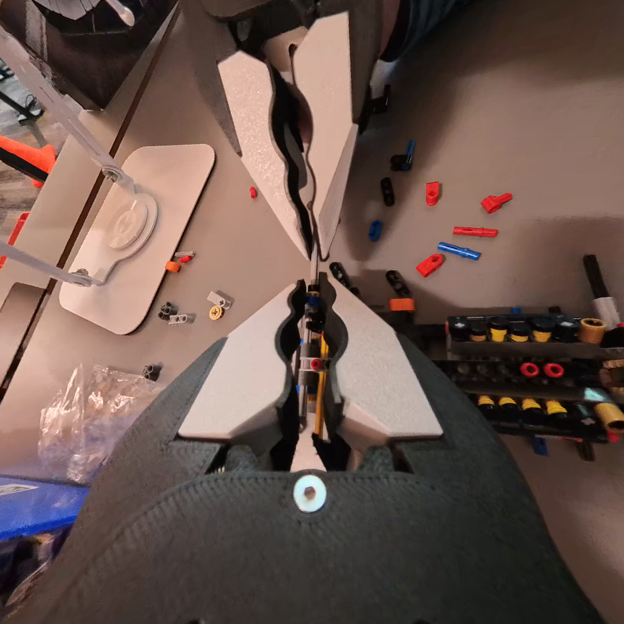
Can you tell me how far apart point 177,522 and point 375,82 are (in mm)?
313

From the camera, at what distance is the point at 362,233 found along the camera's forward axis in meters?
0.196

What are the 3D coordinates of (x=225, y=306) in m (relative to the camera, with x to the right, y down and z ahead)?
(-0.073, -0.005, 0.221)

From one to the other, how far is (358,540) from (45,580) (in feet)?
0.168

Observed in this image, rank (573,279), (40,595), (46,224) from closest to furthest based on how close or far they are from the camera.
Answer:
(40,595) → (573,279) → (46,224)

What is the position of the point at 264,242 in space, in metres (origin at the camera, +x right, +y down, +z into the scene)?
(-0.041, -0.060, 0.229)

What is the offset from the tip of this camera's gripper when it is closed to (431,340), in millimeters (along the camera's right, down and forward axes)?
(72, 33, 6)

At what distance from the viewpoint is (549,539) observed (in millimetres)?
47

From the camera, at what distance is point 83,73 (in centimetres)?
39.7

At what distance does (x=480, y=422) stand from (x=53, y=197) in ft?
1.987

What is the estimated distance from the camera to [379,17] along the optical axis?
10.8 cm

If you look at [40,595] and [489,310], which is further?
[489,310]

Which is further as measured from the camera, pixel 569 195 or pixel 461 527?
pixel 569 195

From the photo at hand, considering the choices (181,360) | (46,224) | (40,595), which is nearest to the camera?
(40,595)

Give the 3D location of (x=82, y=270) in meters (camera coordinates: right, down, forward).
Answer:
(-0.246, -0.044, 0.280)

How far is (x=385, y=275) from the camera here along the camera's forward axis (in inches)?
7.12

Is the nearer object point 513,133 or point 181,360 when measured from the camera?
point 513,133

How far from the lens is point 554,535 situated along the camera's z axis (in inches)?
4.65

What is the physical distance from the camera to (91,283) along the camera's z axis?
0.926ft

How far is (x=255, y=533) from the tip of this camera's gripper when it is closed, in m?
0.120

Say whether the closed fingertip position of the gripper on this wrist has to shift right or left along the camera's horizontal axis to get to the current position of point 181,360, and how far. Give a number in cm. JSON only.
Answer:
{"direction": "left", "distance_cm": 11.3}

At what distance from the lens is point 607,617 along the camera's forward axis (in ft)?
0.349

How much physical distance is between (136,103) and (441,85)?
1.426 feet

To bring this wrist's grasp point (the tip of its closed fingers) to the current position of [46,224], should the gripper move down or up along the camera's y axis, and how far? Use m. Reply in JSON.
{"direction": "up", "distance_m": 0.118}

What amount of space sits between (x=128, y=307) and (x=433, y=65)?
13.82 inches

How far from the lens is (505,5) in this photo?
0.203 m

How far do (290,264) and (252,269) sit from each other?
3.6 centimetres
